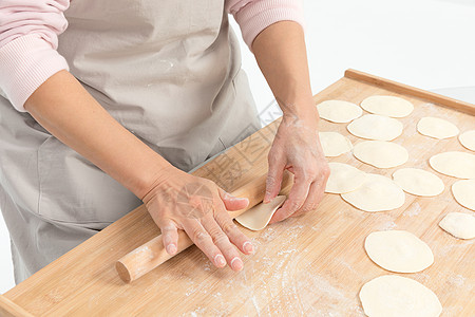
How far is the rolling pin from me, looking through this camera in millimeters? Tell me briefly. Close to 1052 millimetres.
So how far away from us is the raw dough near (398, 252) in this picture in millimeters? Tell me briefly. Somewhere near 1097 millimetres.
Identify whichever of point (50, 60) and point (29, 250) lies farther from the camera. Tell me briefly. Point (29, 250).
